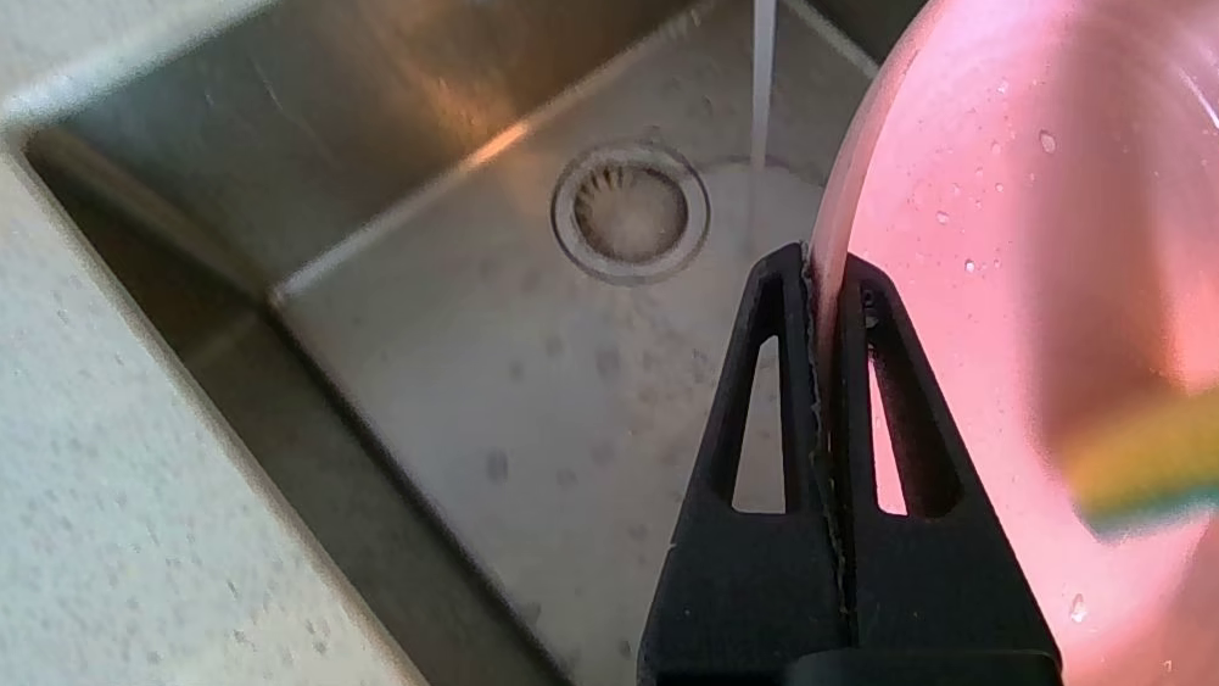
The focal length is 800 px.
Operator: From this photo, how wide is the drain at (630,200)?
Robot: That'd be about 11.9 cm.
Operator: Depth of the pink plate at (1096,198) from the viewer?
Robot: Estimated at 19.4 cm.
